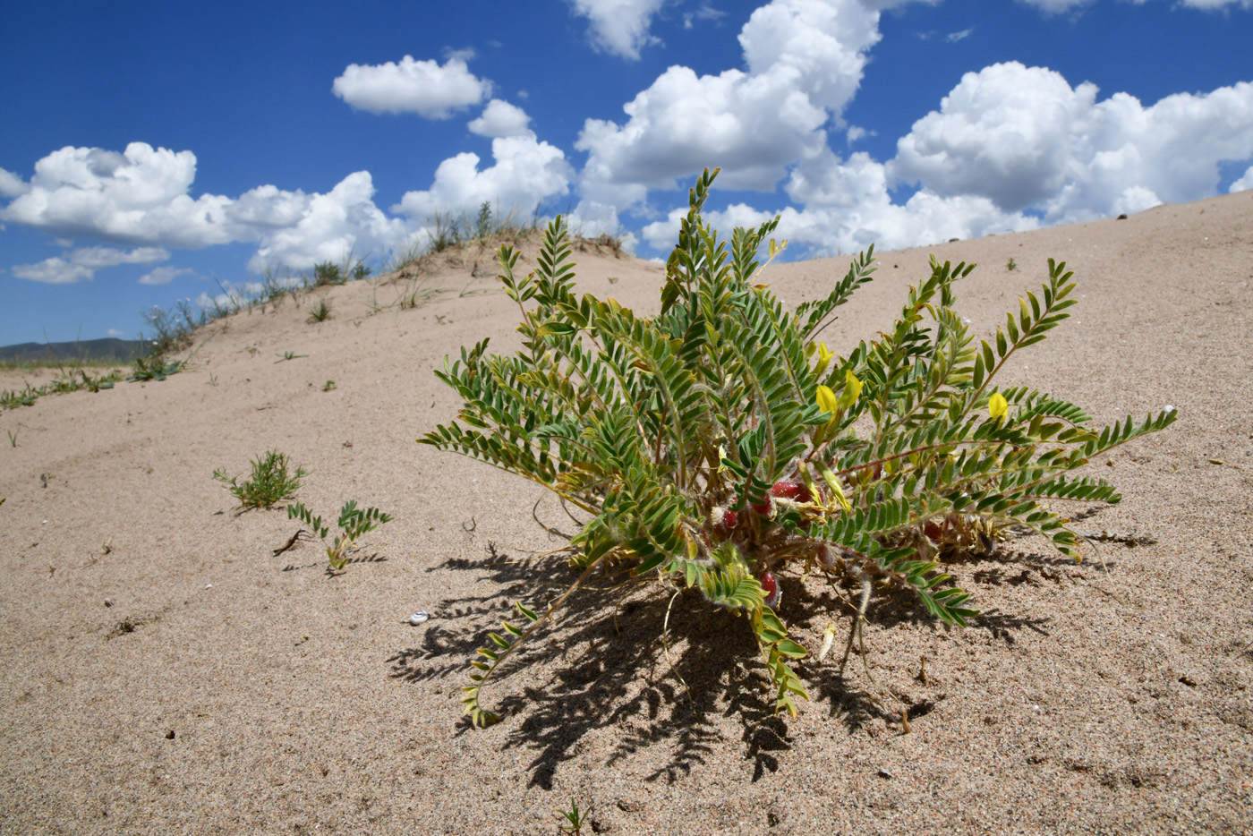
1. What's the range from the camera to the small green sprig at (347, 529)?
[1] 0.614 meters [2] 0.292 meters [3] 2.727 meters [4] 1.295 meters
1
